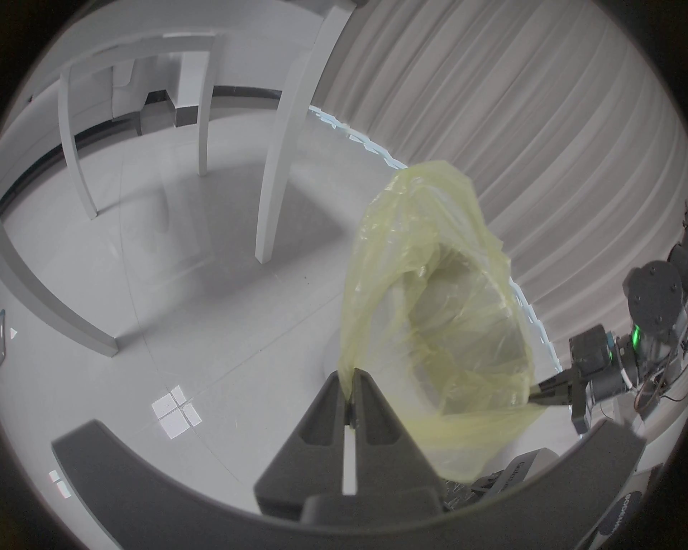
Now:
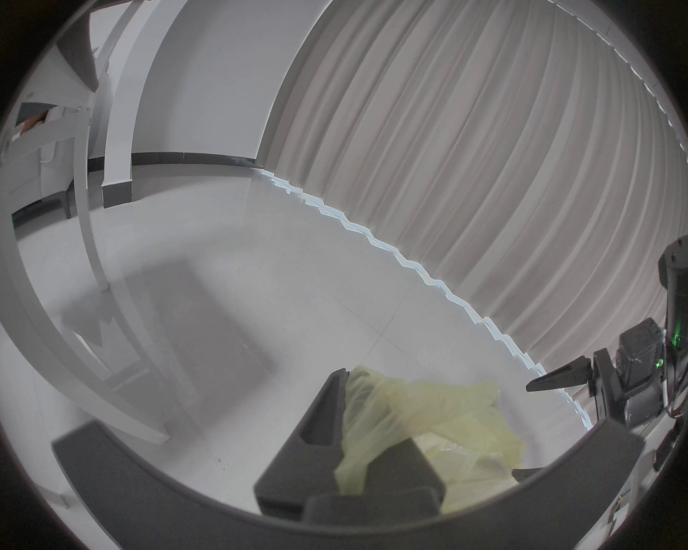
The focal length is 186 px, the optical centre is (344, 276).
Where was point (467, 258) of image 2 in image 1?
[493, 206]
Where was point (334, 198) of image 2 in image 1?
[380, 136]
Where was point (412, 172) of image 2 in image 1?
[454, 121]
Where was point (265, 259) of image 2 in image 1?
[328, 171]
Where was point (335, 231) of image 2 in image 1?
[379, 164]
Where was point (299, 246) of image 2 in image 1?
[351, 168]
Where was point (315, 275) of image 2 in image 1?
[366, 189]
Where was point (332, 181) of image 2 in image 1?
[378, 120]
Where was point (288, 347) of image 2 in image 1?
[350, 224]
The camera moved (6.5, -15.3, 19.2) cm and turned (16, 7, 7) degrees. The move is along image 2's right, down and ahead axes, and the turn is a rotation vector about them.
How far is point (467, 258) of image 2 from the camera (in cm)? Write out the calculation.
Same point in image 1: (493, 206)
Lens distortion: too large to triangulate
Depth ≈ 94.0 cm
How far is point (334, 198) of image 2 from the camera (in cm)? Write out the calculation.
Same point in image 1: (380, 136)
Lens distortion: too large to triangulate
Depth ≈ 126.4 cm
